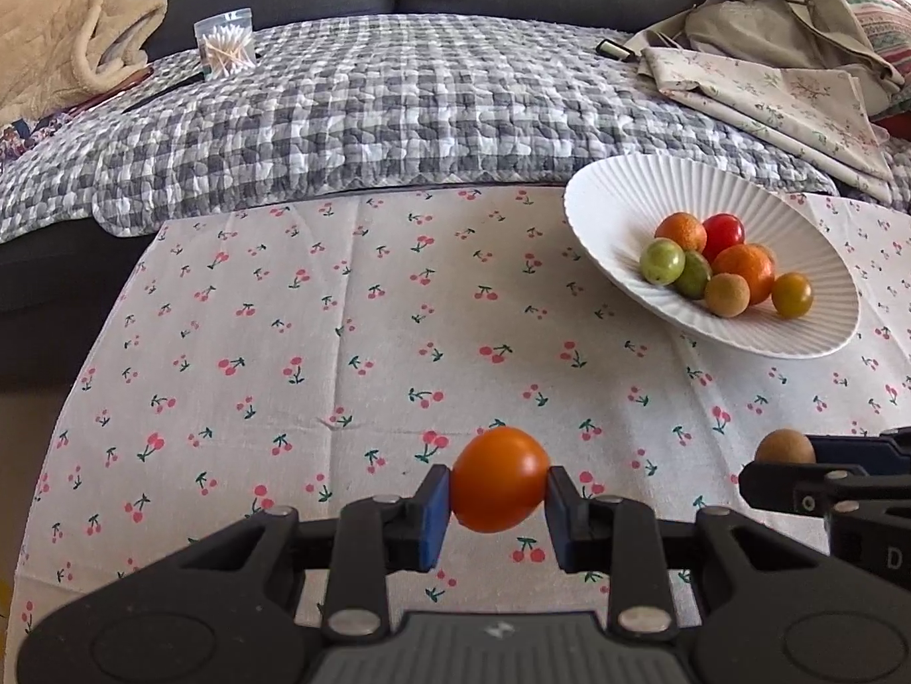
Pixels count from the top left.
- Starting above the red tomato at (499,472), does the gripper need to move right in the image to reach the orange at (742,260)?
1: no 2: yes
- 2: yes
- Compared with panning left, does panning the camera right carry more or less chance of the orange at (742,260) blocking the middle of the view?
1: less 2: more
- 2: more
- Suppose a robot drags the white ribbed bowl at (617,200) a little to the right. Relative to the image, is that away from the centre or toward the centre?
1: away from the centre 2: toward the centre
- 1: away from the centre
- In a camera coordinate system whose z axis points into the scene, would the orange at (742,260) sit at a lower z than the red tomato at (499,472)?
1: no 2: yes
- 1: no
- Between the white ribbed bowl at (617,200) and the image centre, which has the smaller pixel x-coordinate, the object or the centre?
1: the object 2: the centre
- 2: the centre
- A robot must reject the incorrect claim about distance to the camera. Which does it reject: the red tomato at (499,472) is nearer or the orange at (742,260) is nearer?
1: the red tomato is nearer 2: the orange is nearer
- 2: the orange is nearer
